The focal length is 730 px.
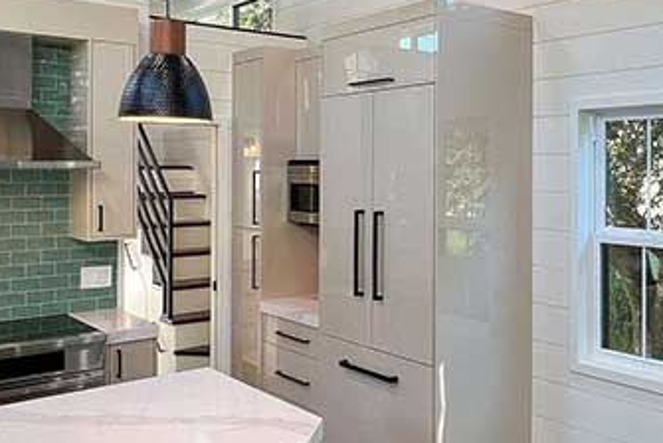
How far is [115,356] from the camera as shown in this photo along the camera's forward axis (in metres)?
3.49

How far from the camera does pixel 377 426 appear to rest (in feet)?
11.8

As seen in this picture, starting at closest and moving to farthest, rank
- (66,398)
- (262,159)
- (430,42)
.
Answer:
1. (66,398)
2. (430,42)
3. (262,159)

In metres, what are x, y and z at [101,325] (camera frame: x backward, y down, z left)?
(-3.57, 0.50, 1.14)

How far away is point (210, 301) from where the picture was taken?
4.95 meters

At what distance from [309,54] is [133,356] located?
6.28 feet

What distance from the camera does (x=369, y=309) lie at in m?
3.58

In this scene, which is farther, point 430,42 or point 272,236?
point 272,236

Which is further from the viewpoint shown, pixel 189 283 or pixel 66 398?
pixel 189 283

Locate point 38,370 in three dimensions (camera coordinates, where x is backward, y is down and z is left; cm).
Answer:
(-328, 67, 133)

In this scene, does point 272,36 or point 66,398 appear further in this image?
point 272,36

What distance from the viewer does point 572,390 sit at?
3.52 meters

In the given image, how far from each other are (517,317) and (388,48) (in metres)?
1.44

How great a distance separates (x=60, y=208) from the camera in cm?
380

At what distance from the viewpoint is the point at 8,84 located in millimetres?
3429

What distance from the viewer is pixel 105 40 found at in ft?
11.7

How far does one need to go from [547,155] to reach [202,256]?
103 inches

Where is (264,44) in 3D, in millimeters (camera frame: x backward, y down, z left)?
(-4715, -1180, 453)

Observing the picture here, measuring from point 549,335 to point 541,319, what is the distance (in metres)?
0.08

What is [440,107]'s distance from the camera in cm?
319

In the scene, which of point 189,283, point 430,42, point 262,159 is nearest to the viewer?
point 430,42

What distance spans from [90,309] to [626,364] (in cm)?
268

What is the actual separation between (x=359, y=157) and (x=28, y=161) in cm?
156
